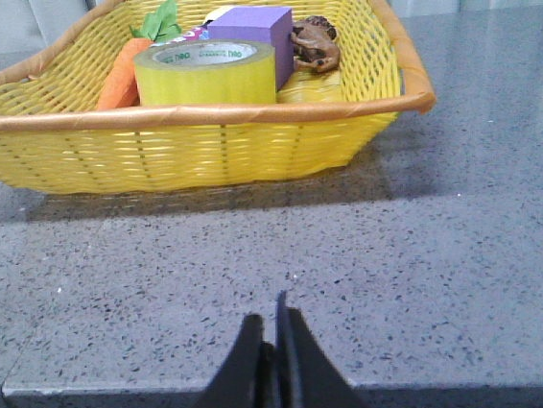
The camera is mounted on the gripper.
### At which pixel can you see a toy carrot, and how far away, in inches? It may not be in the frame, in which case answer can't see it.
(122, 69), 17.1 inches

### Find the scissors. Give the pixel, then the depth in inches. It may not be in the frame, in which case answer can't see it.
can't see it

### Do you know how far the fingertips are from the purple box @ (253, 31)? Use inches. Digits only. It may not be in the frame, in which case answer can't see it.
13.8

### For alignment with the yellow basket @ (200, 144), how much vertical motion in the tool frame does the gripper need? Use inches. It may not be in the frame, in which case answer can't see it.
up: 0.6

